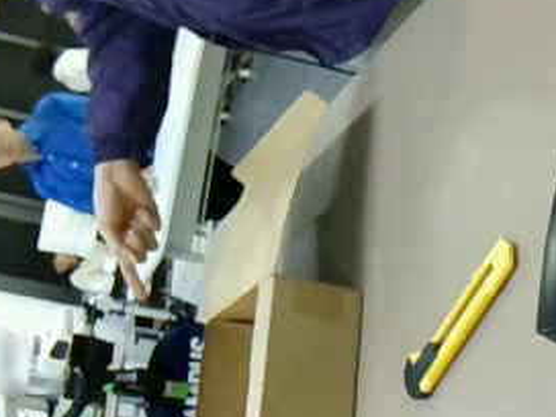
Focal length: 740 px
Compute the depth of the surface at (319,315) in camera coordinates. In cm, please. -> Roughly 63.8 centimetres from the viewpoint.
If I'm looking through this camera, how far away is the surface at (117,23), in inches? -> That's 38.1 inches.
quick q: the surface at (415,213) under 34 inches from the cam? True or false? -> true
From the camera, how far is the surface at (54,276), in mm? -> 6416 millimetres or so.
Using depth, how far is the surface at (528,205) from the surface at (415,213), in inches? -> It's about 6.1 inches.
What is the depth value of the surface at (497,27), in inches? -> Close to 20.8 inches.
